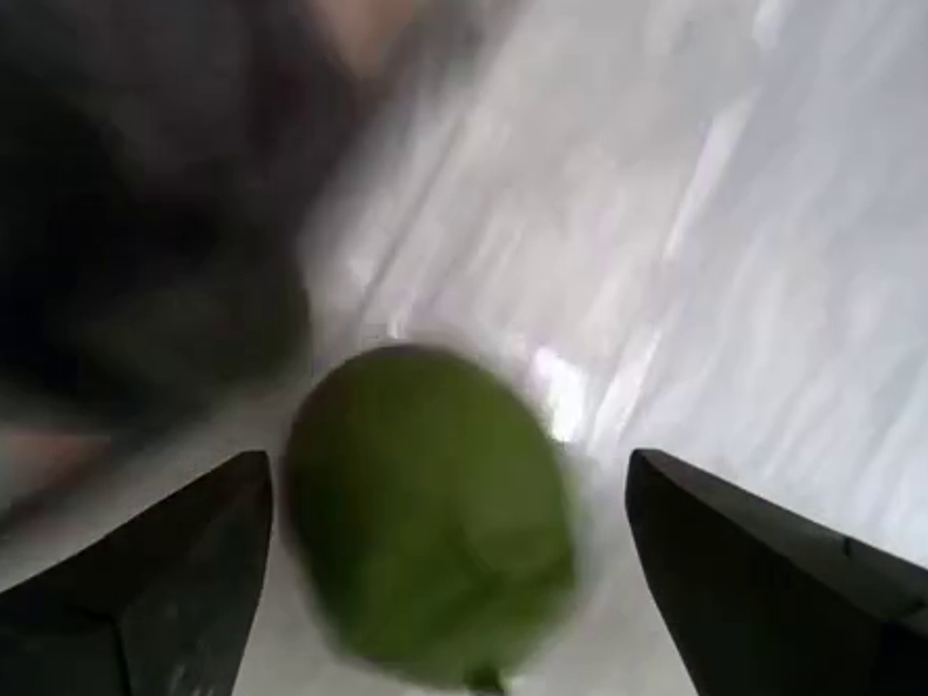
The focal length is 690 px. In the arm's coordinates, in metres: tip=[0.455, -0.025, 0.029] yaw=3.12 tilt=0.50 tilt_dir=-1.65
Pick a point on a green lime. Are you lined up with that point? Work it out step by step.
Green lime: at (431, 513)
Spot straight below the gripper: (449, 483)
Offset right in the picture ≈ -0.003 m
Offset up in the picture ≈ -0.004 m
Picture right, in the arm's axes = (cos(yaw), sin(yaw)) = (cos(3.12), sin(3.12)) = (-1.000, 0.022)
Picture up, in the arm's axes = (-sin(yaw), cos(yaw)) = (-0.022, -1.000)
Move = offset right * picture right + offset up * picture up = -0.003 * (-1.000, 0.022) + (-0.004) * (-0.022, -1.000) = (0.003, 0.004) m
New position = tip + move = (0.455, -0.025) + (0.003, 0.004) = (0.458, -0.021) m
Distance to move = sqrt(0.003^2 + 0.004^2) = 0.005 m
Lined up (within 0.02 m)? 0.005 < 0.02, so yes
